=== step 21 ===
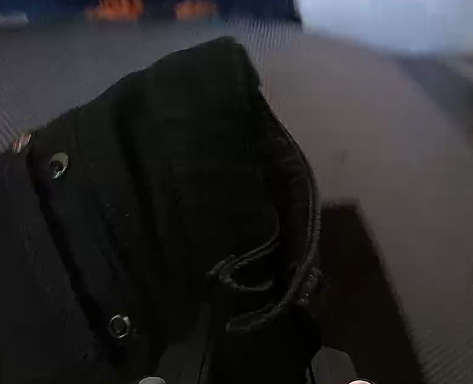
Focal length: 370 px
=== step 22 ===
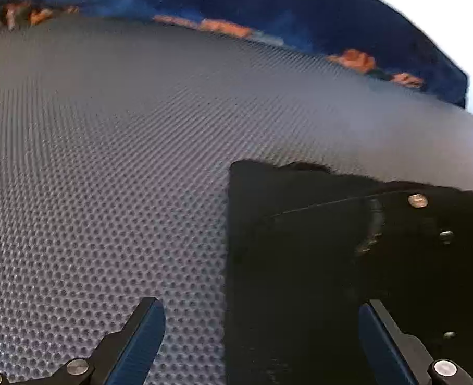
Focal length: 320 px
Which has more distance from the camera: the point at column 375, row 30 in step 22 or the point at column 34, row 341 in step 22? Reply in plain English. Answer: Of the point at column 34, row 341 in step 22 and the point at column 375, row 30 in step 22, the more remote from the camera is the point at column 375, row 30 in step 22.
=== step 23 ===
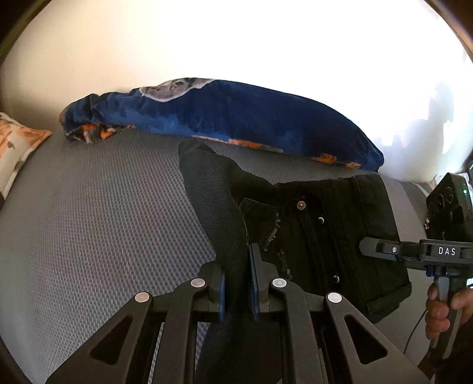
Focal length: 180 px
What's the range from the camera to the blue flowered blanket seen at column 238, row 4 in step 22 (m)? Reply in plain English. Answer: The camera is separated from the blue flowered blanket seen at column 238, row 4 in step 22 by 0.401 m.
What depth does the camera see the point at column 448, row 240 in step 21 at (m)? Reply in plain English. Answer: The z-distance from the camera to the point at column 448, row 240 in step 21 is 0.335 m.
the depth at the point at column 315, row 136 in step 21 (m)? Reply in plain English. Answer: Along the camera's viewing axis, the point at column 315, row 136 in step 21 is 0.378 m out.
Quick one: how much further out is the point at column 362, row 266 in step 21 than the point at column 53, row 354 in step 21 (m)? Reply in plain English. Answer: From the viewpoint, the point at column 362, row 266 in step 21 is farther than the point at column 53, row 354 in step 21 by approximately 0.136 m.
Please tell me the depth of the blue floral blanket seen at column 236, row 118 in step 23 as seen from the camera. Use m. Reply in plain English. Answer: The estimated depth of the blue floral blanket seen at column 236, row 118 in step 23 from the camera is 0.289 m.
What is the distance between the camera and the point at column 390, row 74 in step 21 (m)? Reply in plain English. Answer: The point at column 390, row 74 in step 21 sits 0.596 m from the camera.
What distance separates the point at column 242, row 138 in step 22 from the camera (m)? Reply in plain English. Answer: The distance between the lens and the point at column 242, row 138 in step 22 is 0.292 m.
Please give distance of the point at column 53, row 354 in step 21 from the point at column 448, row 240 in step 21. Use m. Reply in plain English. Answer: Straight-line distance, the point at column 53, row 354 in step 21 to the point at column 448, row 240 in step 21: 0.357 m.
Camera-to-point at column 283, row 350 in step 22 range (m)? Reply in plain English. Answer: The z-distance from the camera to the point at column 283, row 350 in step 22 is 0.166 m.
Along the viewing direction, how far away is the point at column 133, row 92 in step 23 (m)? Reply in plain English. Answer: The distance between the lens and the point at column 133, row 92 in step 23 is 0.271 m.
